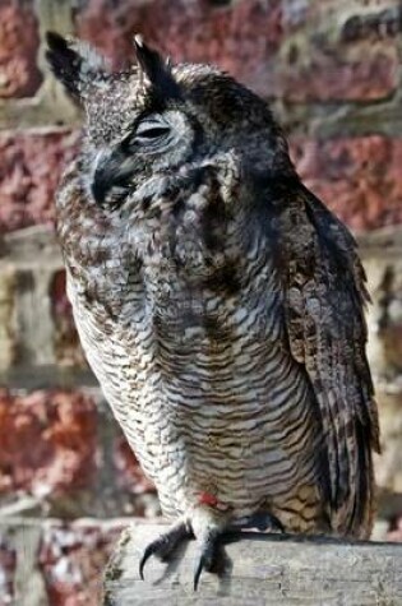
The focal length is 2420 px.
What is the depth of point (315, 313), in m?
2.089
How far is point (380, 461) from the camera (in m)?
2.304
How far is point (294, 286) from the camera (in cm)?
206.8
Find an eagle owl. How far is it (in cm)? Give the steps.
Position in the image: (216, 305)
Edges: (135, 41), (296, 531)
Size in the image = sqrt((296 - 135)^2 + (531 - 41)^2) = 516 px
Real size: about 44.0 cm
Depth = focal length * real size / size in the image = 2420 * 44.0 / 516 = 206.4 cm
